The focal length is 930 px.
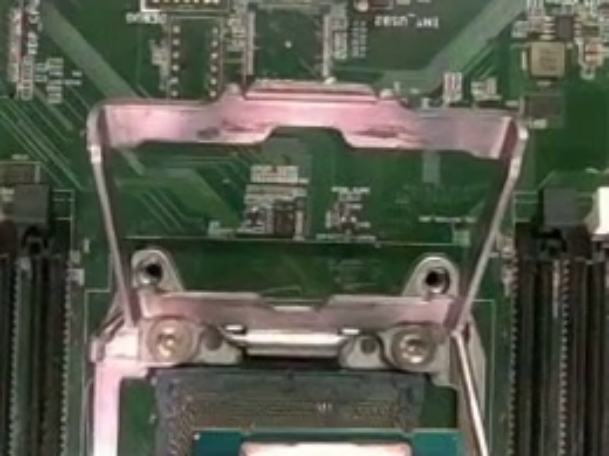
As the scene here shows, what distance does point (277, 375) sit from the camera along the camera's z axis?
0.589ft

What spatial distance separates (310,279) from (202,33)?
0.175 feet

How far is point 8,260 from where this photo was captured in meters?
0.177

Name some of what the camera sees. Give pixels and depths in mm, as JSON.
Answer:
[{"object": "open socket", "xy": [289, 408], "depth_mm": 180}]

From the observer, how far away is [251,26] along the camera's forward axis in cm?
18.3

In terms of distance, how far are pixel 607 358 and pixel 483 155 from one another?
46 millimetres

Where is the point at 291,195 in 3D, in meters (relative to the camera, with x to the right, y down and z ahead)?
(-0.003, -0.007, 0.184)

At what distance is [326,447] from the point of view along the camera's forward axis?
159mm

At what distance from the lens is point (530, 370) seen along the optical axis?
18.5cm

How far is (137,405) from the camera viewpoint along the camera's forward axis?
0.181 metres

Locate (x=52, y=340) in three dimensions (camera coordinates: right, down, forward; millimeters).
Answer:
(-49, 22, 180)

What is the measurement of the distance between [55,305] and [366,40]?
8.0cm

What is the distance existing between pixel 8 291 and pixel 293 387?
2.28 inches

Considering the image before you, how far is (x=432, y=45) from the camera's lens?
0.607 ft

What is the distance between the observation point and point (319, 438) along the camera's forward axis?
16.0 cm
